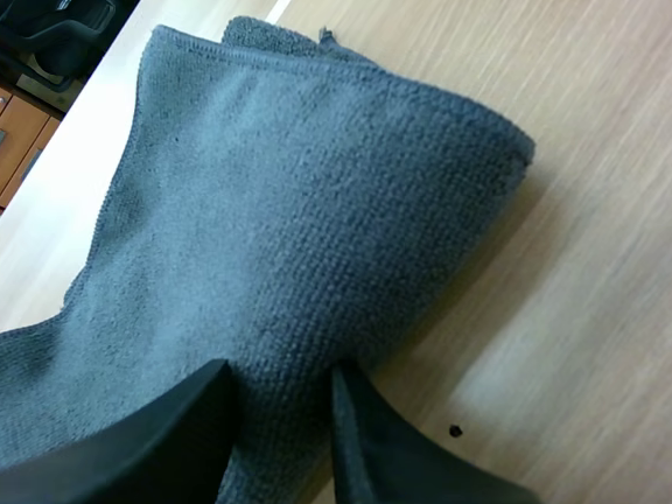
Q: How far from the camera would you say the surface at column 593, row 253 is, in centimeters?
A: 11.6
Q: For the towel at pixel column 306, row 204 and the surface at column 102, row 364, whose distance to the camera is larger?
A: surface at column 102, row 364
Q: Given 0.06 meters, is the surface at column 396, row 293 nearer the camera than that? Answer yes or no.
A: No.
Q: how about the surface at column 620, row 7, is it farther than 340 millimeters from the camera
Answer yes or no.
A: No.
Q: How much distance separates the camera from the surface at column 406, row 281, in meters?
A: 0.111
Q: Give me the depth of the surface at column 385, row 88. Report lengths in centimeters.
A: 11.0
